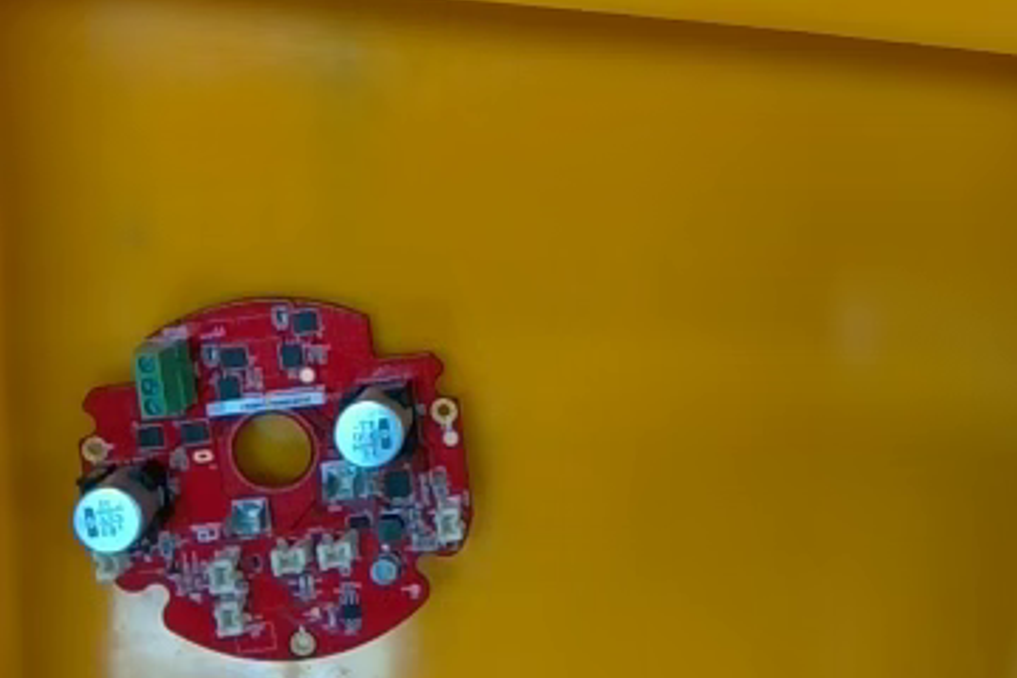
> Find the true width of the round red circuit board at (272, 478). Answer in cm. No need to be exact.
9 cm
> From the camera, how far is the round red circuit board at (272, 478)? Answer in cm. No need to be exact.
Its depth is about 27 cm.
